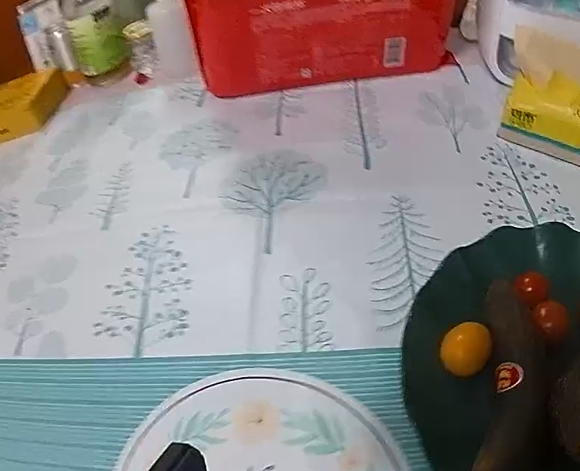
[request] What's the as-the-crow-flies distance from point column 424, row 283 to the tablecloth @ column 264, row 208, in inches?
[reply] 6.0 inches
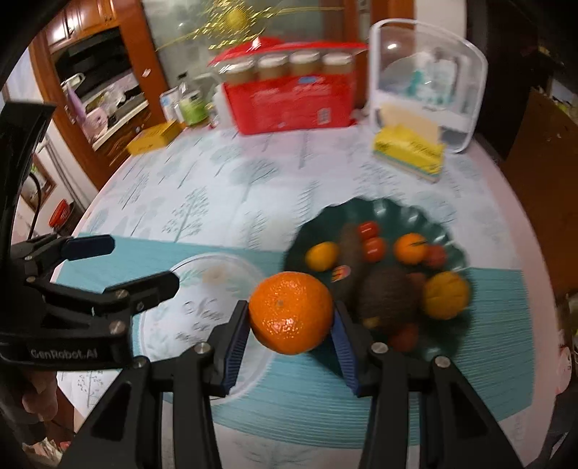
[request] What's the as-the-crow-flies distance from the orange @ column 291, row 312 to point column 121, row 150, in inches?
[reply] 66.7 inches
